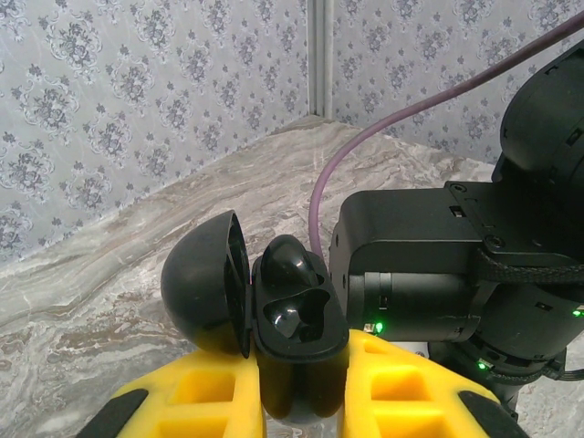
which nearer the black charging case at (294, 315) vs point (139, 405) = point (139, 405)
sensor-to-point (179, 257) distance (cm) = 7
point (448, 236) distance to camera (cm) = 14
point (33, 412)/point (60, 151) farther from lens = point (60, 151)
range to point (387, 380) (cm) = 7
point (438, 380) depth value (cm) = 6
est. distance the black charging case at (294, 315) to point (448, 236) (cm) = 9
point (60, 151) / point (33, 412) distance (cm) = 32
